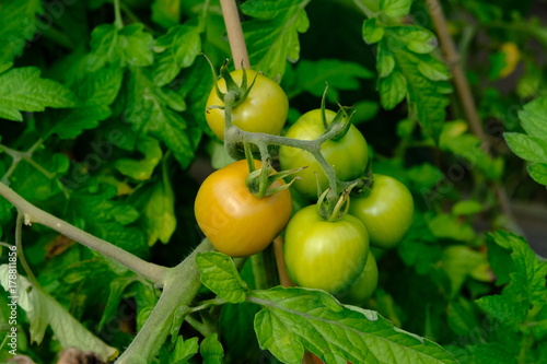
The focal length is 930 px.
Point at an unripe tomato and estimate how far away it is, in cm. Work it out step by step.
Location: (240, 211)
Edges: (199, 189), (278, 233)
Size in pixels = sqrt((278 - 199)^2 + (233 - 189)^2) = 90 px
Actual size: about 5.1 cm
Distance from the camera = focal length * actual size / size in pixels = 930 * 5.1 / 90 = 52.7 cm
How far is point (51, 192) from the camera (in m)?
0.661
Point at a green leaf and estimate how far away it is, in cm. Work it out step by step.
Location: (414, 75)
Edges: (395, 26), (437, 139)
Size in pixels = sqrt((437 - 395)^2 + (139 - 26)^2) = 121 px
Actual size: about 8.5 cm
Distance from the camera = focal length * actual size / size in pixels = 930 * 8.5 / 121 = 65.3 cm
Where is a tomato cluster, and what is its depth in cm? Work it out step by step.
Location: (306, 227)
Edges: (208, 112), (376, 267)
Size in pixels = sqrt((376 - 208)^2 + (267 - 112)^2) = 229 px
Actual size: about 13.2 cm
Distance from the camera = focal length * actual size / size in pixels = 930 * 13.2 / 229 = 53.6 cm
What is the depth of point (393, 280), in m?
0.823
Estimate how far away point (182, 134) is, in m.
0.684
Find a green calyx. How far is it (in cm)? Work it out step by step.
Location: (338, 119)
Edges: (325, 86), (342, 137)
Size in pixels = sqrt((342 - 325)^2 + (137 - 86)^2) = 54 px
Actual size: about 3.1 cm
Distance from the camera = focal length * actual size / size in pixels = 930 * 3.1 / 54 = 53.4 cm
